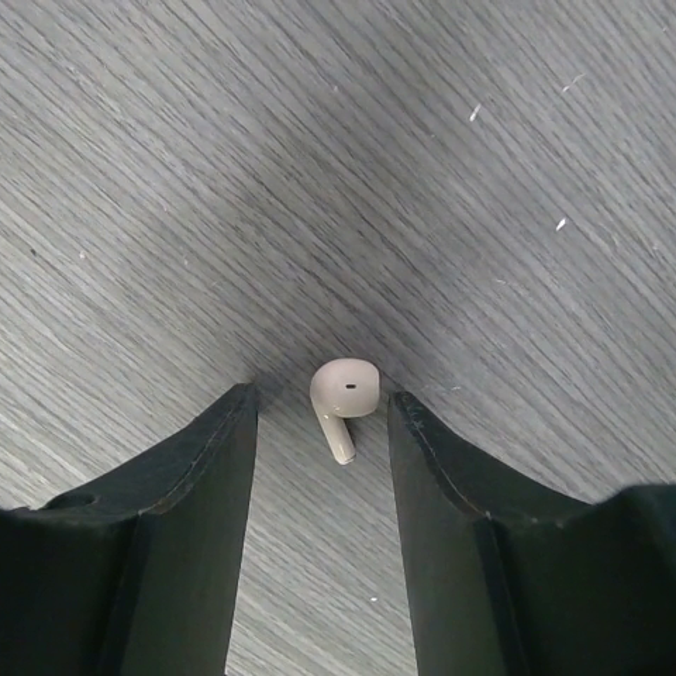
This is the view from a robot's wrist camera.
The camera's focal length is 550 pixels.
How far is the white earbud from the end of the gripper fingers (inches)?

0.4 inches.

